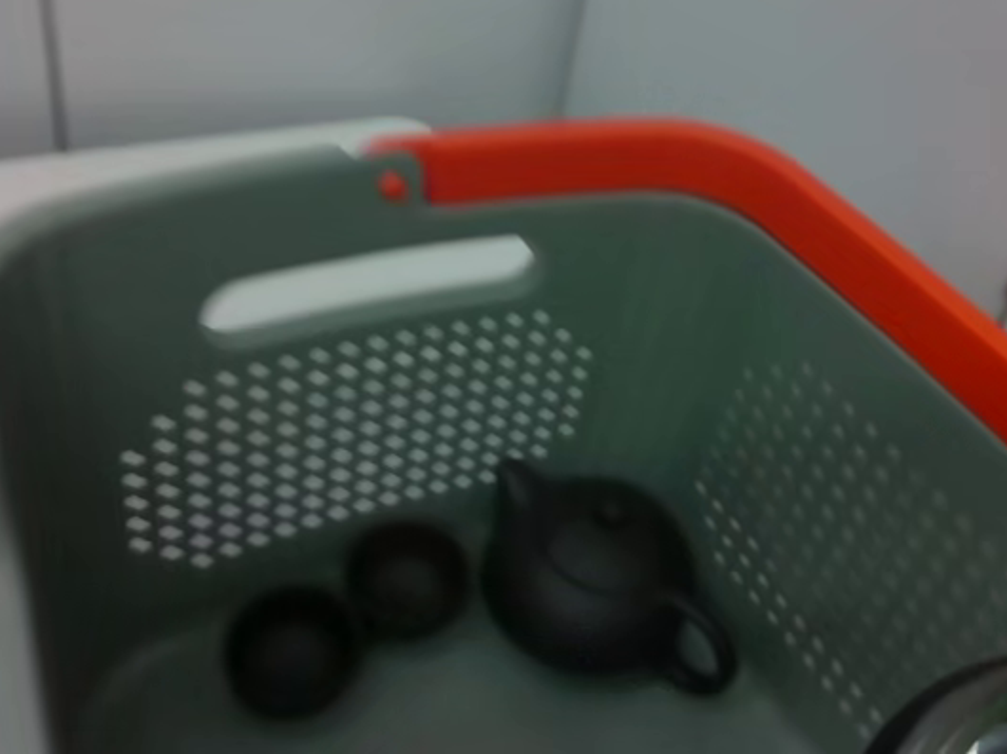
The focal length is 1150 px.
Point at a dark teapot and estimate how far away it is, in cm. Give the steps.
Location: (588, 563)
Edge pixels: (598, 674), (632, 487)
Size in the image = √((632 − 598)² + (674 − 487)²) = 190 px
Physical size ≈ 6.9 cm
Distance from the camera = focal length × physical size / size in the image = 1150 × 6.9 / 190 = 41.8 cm
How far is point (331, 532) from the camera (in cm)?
43.9
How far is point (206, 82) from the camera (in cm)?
68.3
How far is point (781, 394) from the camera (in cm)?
40.9
